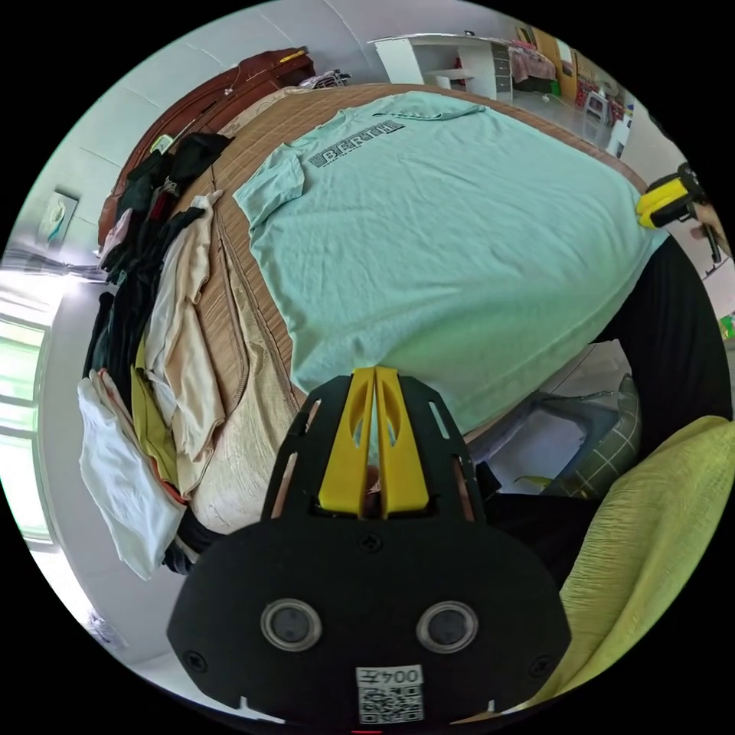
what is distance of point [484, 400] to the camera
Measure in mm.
179 millimeters
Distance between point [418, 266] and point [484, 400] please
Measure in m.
0.161 meters
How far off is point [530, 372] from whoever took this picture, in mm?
168 millimeters
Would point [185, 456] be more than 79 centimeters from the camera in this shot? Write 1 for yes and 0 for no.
0
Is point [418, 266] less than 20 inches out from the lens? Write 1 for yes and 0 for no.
1
